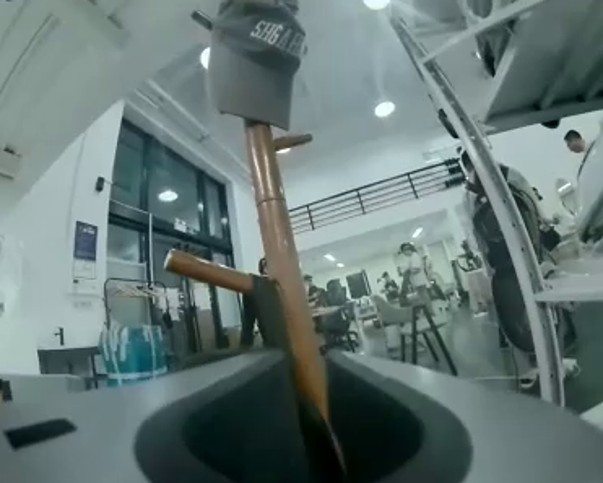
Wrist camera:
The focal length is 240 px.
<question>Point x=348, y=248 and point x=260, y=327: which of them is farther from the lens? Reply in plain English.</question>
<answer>For point x=348, y=248 versus point x=260, y=327, the deeper object is point x=348, y=248.</answer>
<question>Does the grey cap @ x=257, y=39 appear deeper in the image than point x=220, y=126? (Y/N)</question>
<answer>N</answer>
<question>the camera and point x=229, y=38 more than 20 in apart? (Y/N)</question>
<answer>N</answer>
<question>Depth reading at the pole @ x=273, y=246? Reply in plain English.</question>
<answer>From where the picture was taken, the pole @ x=273, y=246 is about 9.0 in away.</answer>
